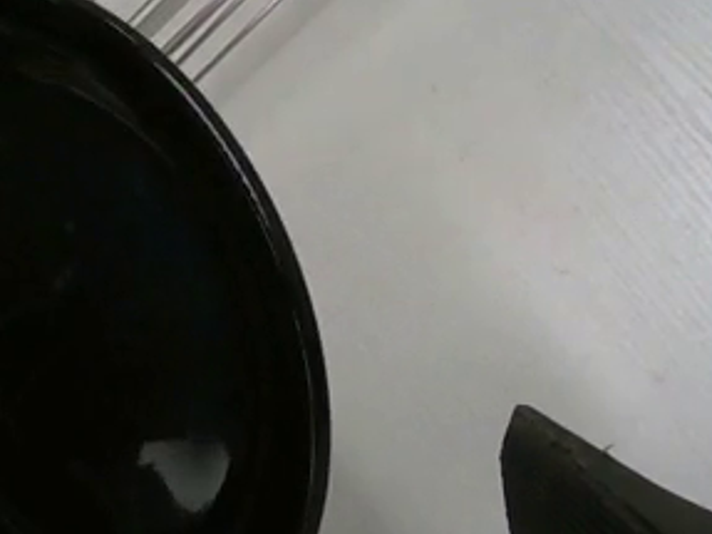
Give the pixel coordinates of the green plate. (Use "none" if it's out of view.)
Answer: none
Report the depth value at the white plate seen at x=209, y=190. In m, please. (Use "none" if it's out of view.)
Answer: none
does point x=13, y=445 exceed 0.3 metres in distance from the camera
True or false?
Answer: false
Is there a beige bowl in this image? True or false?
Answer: false
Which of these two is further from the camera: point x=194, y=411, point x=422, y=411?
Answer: point x=422, y=411
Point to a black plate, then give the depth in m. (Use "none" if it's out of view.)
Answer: x=78, y=329, 0.205 metres
